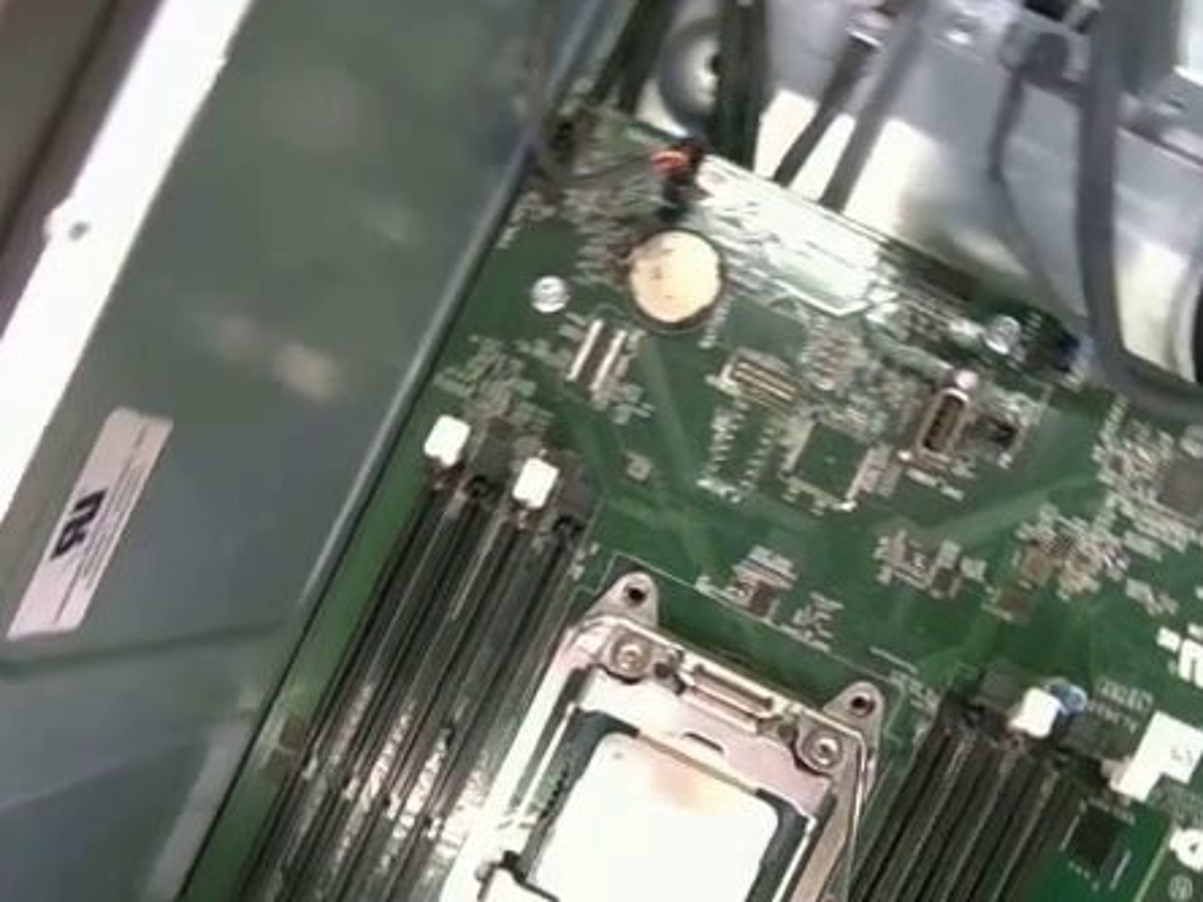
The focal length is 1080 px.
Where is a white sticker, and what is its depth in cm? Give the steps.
Location: (109, 486)
Endpoints: (40, 634), (142, 415)
Span in pixels = √((142 − 40)² + (634 − 415)²) = 242 px
True span ≈ 3.0 cm
Distance from the camera = focal length × true span / span in pixels = 1080 × 3.0 / 242 = 13.4 cm
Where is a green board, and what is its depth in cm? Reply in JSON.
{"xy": [1079, 548], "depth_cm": 23.7}
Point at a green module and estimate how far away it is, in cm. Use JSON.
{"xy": [765, 567], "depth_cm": 23.9}
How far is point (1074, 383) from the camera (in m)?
0.237
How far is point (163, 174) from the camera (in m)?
0.093
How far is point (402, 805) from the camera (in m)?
0.240
